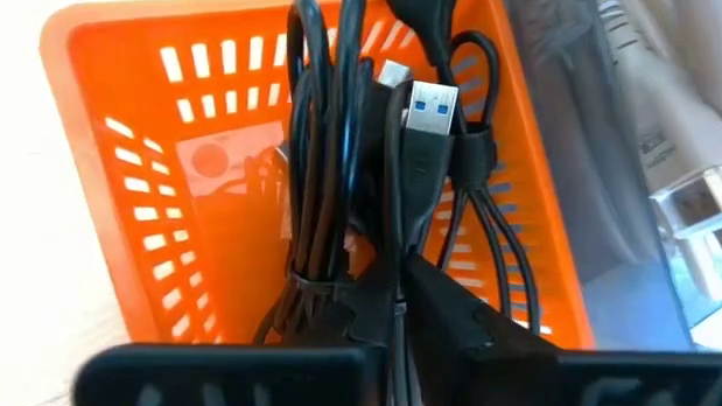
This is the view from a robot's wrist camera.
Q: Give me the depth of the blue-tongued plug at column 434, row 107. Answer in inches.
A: 4.0 in
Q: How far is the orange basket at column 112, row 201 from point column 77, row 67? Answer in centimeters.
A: 2.8 cm
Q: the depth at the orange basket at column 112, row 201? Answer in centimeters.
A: 7.5 cm
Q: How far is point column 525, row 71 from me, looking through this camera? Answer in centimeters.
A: 10.9 cm
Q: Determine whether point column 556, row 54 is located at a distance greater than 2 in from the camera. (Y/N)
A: Y
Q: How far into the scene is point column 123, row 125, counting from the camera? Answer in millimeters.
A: 91 mm
